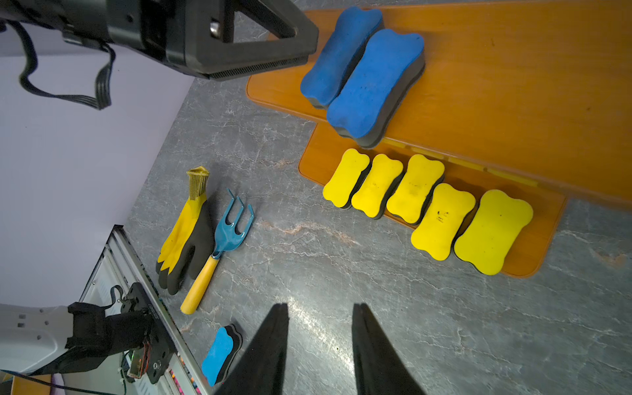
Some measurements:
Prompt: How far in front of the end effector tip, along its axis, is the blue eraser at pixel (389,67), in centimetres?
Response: Still 9.5 centimetres.

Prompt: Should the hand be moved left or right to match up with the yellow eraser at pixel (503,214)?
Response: For the yellow eraser at pixel (503,214), it's right.

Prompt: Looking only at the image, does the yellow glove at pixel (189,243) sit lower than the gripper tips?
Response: No.

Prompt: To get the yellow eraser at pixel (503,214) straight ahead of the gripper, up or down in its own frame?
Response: Shift down.

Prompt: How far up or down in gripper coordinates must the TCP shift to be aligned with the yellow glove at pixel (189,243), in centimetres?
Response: Move 16.7 centimetres down.

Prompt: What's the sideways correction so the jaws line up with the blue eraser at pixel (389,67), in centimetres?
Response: 4.4 centimetres to the right or so.

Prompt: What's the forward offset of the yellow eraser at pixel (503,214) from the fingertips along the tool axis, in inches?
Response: Roughly 4.5 inches ahead of the tips.

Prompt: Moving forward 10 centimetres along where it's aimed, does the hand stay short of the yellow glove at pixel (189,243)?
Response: Yes

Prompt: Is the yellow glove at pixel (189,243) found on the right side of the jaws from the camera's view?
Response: No

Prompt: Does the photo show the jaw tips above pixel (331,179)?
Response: No.

